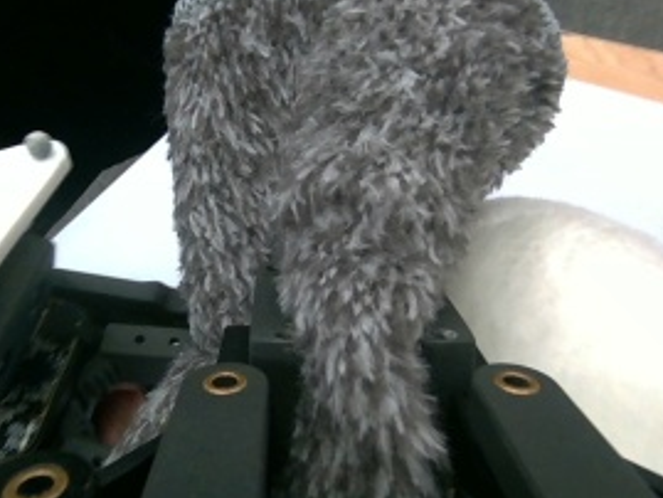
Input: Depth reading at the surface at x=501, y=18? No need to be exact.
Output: about 92 mm
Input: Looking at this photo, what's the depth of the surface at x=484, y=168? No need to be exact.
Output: about 89 mm
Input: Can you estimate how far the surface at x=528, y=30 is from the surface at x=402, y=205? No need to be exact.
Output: about 38 mm
